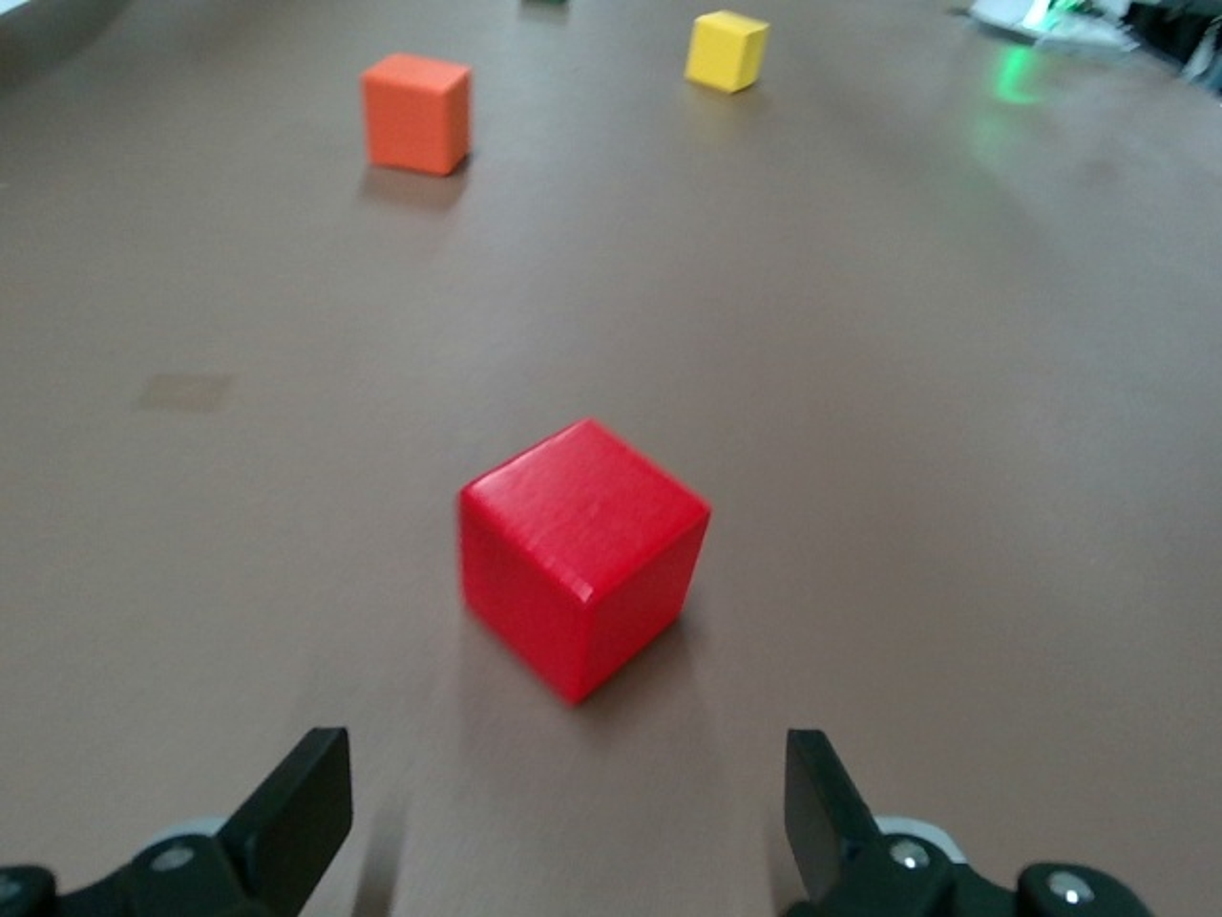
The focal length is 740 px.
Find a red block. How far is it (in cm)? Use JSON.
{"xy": [583, 556], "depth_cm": 18.0}
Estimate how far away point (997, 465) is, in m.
0.31
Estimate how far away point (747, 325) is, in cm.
36.4
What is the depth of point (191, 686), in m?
0.19
